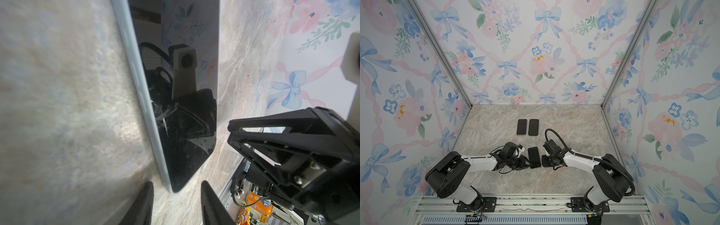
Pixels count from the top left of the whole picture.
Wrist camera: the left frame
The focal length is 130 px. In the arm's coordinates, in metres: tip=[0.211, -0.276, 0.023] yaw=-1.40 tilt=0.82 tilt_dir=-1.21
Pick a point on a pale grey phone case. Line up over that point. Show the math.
Pale grey phone case: at (136, 78)
Going straight down, the gripper lands at: (169, 183)
Error right in the picture ≈ -0.017 m
Error up in the picture ≈ 0.075 m
Picture right, in the arm's axes = (cos(yaw), sin(yaw)) = (cos(-1.40), sin(-1.40)) = (0.170, -0.985)
Picture up, in the arm's axes = (-sin(yaw), cos(yaw)) = (0.985, 0.170)
Move = error right × picture right + error up × picture up = -0.017 × (0.170, -0.985) + 0.075 × (0.985, 0.170) = (0.071, 0.029) m
Target = tip + move = (0.211, -0.276) + (0.071, 0.029) = (0.282, -0.247) m
Distance to move = √(0.071² + 0.029²) = 0.077 m
Lined up already (within 0.02 m)? 0.077 ≥ 0.02, so no
